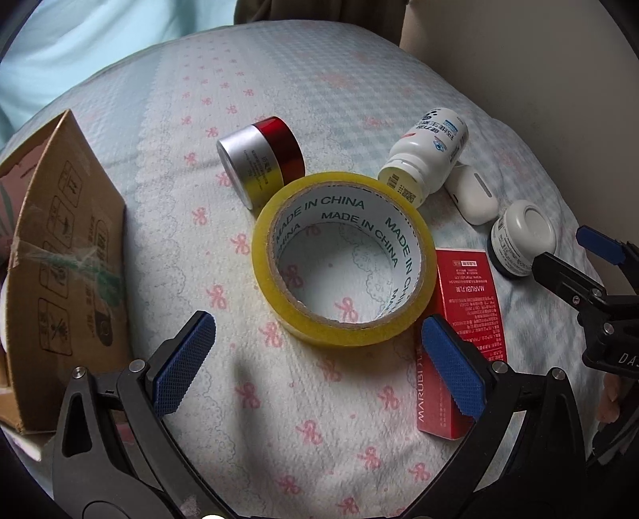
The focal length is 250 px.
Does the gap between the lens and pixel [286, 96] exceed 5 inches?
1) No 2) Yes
2) Yes
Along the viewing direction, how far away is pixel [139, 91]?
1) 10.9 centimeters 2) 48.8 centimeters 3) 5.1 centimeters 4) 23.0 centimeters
4) 23.0 centimeters
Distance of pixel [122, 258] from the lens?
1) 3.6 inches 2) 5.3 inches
2) 5.3 inches
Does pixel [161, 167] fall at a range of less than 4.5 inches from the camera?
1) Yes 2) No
2) No
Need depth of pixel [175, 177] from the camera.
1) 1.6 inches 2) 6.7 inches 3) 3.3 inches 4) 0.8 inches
2) 6.7 inches
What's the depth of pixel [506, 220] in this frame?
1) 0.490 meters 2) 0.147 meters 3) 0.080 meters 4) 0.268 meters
2) 0.147 meters
